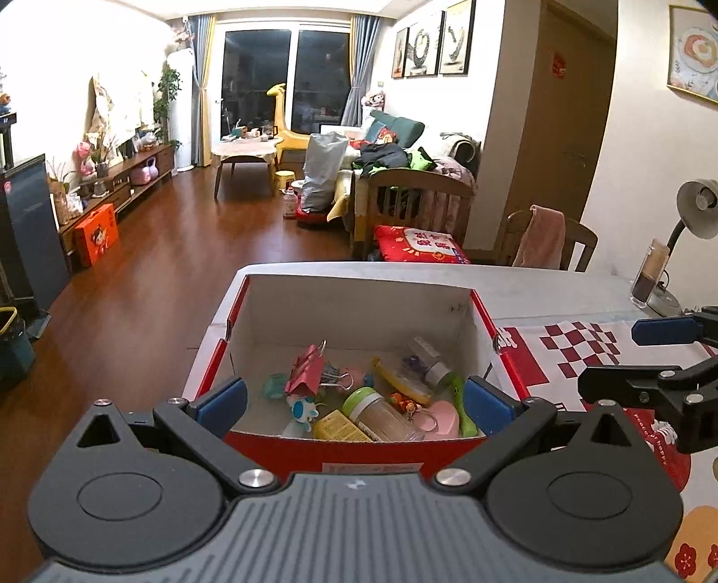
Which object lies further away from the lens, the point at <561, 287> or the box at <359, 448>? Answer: point at <561, 287>
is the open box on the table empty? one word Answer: No
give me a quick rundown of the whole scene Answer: An open red and white box full of small odds and ends sits on a table in front of a black gripper. Behind it is a living room with a dark reddish-brown floor, a cluttered sofa, a low cabinet along the left wall and a yellow giraffe figure near the glass doors. There are framed pictures on the right-hand walls and a desk lamp at the right edge of the table.
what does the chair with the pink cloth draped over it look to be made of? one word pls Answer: Wood
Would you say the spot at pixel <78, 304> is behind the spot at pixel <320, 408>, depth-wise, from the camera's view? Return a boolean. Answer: True
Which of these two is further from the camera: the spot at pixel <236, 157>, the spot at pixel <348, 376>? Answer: spot at pixel <236, 157>
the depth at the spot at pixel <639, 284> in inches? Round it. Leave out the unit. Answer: 25
